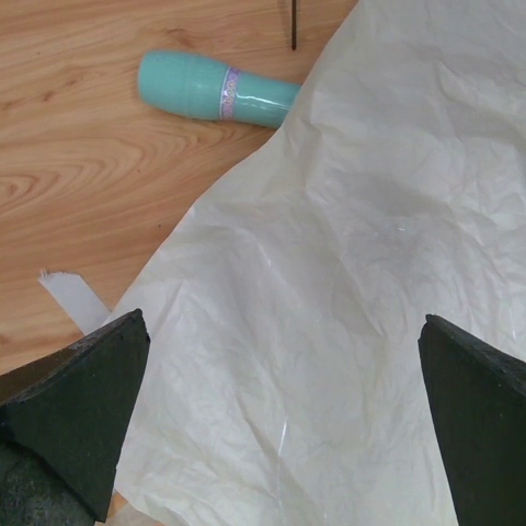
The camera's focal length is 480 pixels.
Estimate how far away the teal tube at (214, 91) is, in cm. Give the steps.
Real span ≈ 4.0 cm
Edges: (207, 119), (223, 62)
Span in pixels = √((223 − 207)² + (119 − 62)²) = 59 px
Distance from the camera = focal length × real span ÷ span in pixels = 480 × 4.0 ÷ 59 = 32.5 cm
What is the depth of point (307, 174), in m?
0.331
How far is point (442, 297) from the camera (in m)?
0.345
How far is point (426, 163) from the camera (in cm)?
34.4
